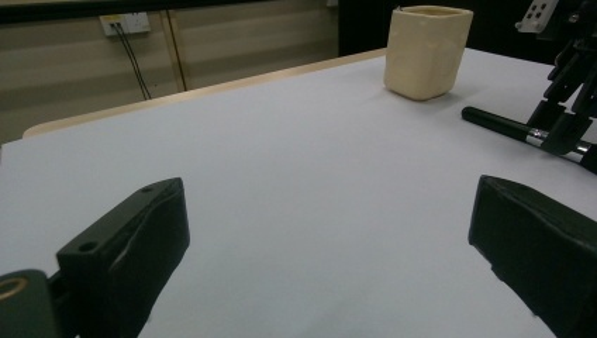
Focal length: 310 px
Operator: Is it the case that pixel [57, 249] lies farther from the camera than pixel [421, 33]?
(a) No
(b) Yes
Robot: a
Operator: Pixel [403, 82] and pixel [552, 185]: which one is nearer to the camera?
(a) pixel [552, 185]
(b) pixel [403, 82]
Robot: a
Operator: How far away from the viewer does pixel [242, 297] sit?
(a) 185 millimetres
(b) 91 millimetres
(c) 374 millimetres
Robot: a
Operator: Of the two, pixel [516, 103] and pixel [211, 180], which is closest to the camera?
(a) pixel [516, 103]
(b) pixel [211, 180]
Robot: b
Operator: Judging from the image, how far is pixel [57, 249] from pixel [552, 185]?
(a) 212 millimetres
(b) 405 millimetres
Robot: b
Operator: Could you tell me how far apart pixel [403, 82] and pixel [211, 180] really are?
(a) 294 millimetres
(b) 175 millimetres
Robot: a
